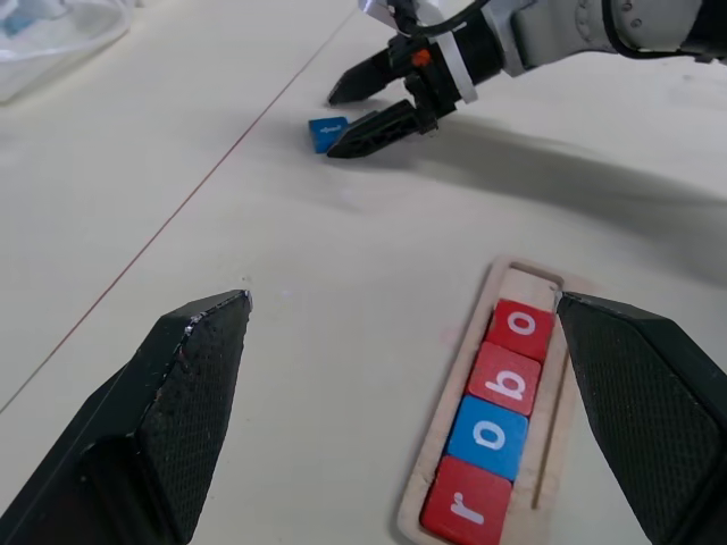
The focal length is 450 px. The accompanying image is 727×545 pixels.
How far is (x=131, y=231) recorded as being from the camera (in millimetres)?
271

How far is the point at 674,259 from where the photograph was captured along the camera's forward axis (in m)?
0.270

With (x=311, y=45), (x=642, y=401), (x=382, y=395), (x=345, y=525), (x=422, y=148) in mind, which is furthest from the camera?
(x=311, y=45)

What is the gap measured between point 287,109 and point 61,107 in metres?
0.177

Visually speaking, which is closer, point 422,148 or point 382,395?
point 382,395

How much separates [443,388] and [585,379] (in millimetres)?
132

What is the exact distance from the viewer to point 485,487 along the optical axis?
18.3 centimetres

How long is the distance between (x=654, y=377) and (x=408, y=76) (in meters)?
0.281

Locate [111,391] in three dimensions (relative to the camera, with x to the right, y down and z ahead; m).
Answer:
(-0.035, 0.016, 0.062)

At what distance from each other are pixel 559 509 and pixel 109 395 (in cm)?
18.9

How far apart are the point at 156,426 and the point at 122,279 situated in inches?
8.54

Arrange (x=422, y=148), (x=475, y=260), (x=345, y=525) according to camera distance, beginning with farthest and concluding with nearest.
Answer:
1. (x=422, y=148)
2. (x=475, y=260)
3. (x=345, y=525)

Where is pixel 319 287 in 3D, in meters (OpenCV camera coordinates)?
(-0.024, 0.007, 0.251)

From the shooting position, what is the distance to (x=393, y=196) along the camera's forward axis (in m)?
0.296

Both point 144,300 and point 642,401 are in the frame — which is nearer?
point 642,401

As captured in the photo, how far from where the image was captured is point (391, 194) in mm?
297

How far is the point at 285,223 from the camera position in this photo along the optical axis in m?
0.280

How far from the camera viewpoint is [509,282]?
255 mm

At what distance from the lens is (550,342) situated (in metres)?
0.231

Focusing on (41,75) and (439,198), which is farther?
(41,75)

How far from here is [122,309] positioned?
0.780 feet

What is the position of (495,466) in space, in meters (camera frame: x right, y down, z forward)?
(0.056, 0.081, 0.188)

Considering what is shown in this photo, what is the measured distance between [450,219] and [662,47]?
149mm
